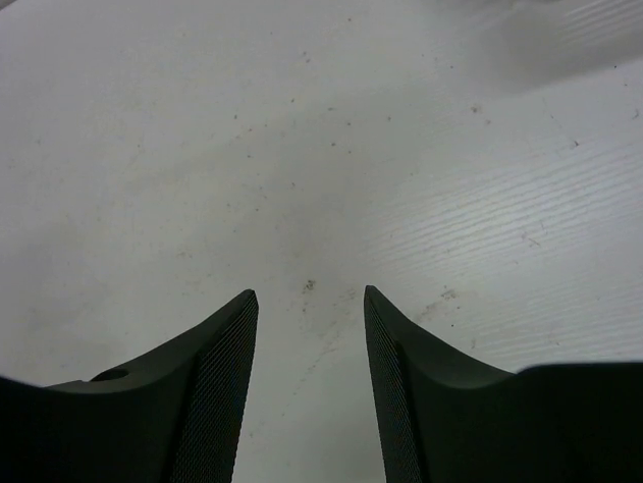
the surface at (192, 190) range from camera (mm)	343
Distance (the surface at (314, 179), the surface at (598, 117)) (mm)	194
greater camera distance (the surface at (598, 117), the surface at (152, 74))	surface at (152, 74)
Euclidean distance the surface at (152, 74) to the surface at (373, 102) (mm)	222
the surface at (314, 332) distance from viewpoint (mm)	288
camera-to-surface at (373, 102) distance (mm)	305
